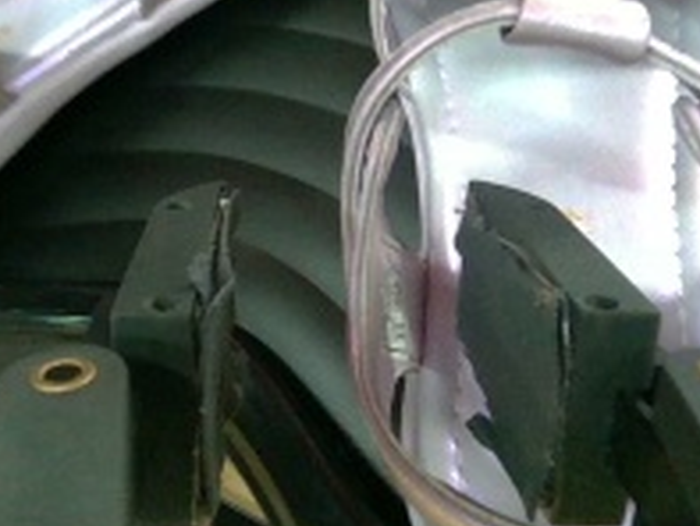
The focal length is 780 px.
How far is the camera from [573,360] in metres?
0.08

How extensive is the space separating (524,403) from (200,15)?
0.14m

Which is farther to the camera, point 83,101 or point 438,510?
point 83,101

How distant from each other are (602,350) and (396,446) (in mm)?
36

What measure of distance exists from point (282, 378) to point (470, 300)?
0.06 m

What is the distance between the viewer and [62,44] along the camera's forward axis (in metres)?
0.17

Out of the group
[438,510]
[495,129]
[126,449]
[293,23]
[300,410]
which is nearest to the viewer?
[126,449]

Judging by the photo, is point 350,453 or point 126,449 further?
point 350,453

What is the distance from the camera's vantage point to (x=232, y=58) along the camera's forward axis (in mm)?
186

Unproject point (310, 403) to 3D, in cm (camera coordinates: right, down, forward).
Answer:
(-0.8, 2.7, 15.2)

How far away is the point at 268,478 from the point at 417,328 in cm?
4.5

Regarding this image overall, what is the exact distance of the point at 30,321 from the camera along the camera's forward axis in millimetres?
163

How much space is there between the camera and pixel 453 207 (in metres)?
0.13

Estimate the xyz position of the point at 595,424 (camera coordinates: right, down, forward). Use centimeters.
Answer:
(2.4, 1.6, 8.1)

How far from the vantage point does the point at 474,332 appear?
104mm

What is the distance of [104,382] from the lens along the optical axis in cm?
6.5

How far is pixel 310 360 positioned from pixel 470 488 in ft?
0.18

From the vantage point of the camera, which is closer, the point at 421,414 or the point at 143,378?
the point at 143,378

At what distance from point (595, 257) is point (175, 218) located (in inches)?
1.85

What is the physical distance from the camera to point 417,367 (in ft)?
0.39

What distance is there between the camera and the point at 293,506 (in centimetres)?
13.9

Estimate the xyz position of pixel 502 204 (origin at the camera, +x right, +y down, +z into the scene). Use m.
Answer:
(0.019, -0.008, 0.101)

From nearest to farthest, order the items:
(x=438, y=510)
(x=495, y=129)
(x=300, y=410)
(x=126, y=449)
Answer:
(x=126, y=449)
(x=438, y=510)
(x=495, y=129)
(x=300, y=410)
